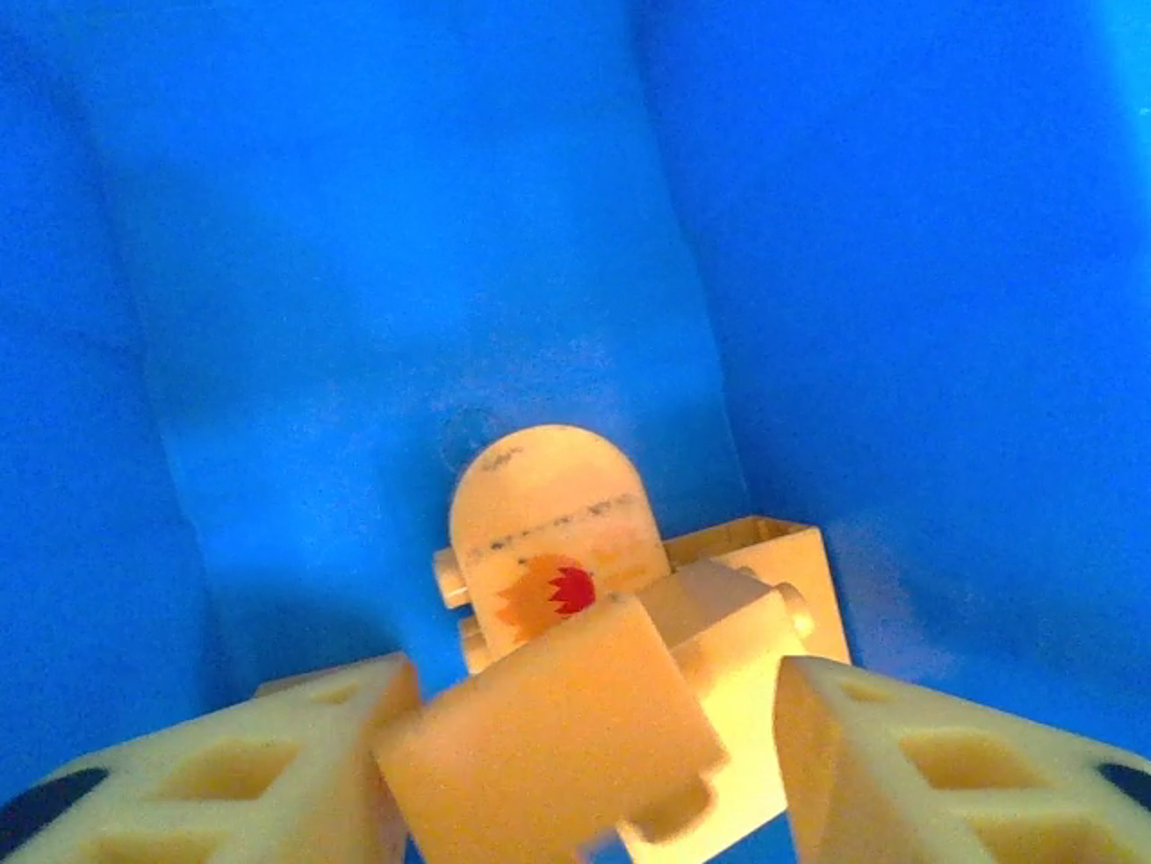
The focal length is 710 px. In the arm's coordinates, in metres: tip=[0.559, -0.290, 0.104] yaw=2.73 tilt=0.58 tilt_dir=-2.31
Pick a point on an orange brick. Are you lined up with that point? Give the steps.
Orange brick: pixel (542, 738)
Where the gripper would land: (594, 698)
Offset right in the image ≈ -0.009 m
Offset up in the image ≈ 0.000 m
Image right, in the arm's axes = (cos(yaw), sin(yaw)) = (cos(2.73), sin(2.73)) = (-0.916, 0.400)
Image up, in the arm's axes = (-sin(yaw), cos(yaw)) = (-0.400, -0.916)
Move = offset right · image right + offset up · image up = -0.009 · (-0.916, 0.400) + 0.000 · (-0.400, -0.916) = (0.008, -0.004) m
Goal = tip + move = (0.559, -0.290) + (0.008, -0.004) = (0.567, -0.294) m
Length of the move = √(0.008² + (-0.004)²) = 0.009 m
Lined up (within 0.02 m)? 0.009 < 0.02, so yes
